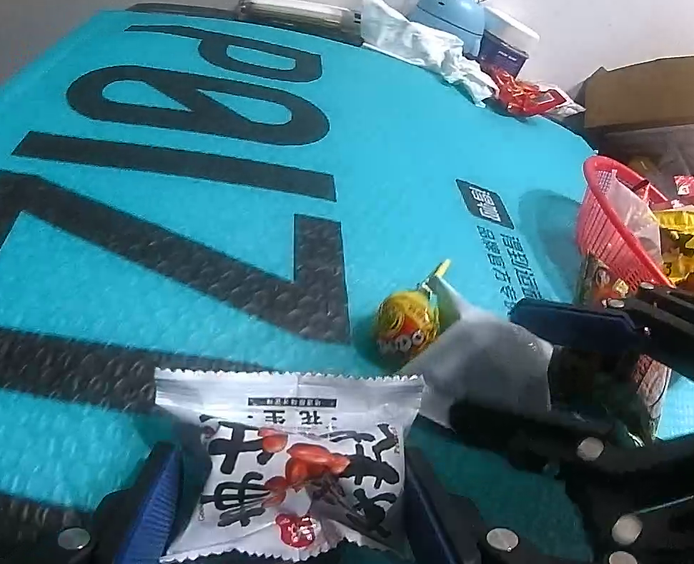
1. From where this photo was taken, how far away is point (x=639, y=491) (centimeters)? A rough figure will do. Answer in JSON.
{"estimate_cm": 9}
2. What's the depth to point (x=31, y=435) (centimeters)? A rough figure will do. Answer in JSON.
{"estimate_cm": 10}
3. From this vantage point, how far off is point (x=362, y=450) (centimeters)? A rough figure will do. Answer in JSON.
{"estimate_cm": 10}
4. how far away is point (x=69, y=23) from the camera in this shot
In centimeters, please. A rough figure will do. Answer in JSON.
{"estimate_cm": 40}
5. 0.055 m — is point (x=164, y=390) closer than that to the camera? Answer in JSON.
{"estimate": false}
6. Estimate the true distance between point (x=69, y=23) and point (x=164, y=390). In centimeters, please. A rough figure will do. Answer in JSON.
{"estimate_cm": 54}
